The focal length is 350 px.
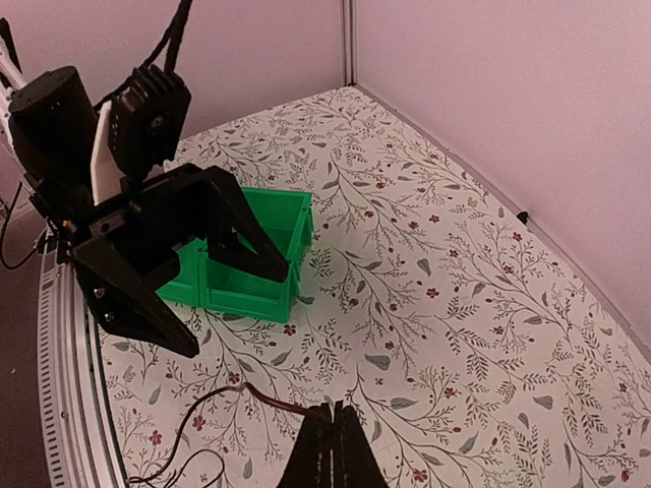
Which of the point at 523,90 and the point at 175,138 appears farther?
the point at 523,90

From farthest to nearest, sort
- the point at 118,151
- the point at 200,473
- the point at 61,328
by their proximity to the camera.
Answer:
1. the point at 61,328
2. the point at 200,473
3. the point at 118,151

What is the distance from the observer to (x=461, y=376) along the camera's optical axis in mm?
384

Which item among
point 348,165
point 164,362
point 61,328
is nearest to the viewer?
point 164,362

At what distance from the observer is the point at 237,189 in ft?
0.721

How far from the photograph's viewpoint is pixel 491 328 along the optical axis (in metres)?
0.420

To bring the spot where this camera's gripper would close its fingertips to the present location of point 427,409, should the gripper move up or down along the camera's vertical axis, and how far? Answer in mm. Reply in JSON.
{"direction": "down", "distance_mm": 144}

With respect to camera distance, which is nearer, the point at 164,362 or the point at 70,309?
the point at 164,362

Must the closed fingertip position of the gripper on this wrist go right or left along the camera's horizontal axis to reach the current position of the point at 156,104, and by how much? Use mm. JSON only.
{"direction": "left", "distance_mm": 80}

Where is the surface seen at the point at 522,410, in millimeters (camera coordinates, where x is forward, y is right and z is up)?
(344, 240, -207)

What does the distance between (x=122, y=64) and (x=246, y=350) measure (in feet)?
2.196

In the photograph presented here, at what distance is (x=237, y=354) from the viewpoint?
42.1 centimetres

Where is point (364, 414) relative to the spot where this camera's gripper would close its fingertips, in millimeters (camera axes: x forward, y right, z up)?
(271, 42, -147)

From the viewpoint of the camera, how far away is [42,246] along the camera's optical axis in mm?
560

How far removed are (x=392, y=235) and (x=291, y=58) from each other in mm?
573

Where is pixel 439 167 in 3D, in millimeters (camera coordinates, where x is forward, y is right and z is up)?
(637, 219, 144)

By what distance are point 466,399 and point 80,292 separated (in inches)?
24.09

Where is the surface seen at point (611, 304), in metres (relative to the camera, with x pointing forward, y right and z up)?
(0.420, 0.457, -0.101)

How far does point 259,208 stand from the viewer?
0.516 meters

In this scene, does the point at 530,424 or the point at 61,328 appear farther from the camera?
the point at 61,328

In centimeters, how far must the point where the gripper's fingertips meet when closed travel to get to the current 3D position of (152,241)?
16.4

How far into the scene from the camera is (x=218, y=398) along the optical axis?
383 mm

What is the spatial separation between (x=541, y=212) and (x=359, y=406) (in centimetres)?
44.4

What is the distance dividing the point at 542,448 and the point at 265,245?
15.68 inches

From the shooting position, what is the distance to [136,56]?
61.8 cm

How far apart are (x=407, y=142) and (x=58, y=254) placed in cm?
74.4

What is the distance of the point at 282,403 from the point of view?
372mm
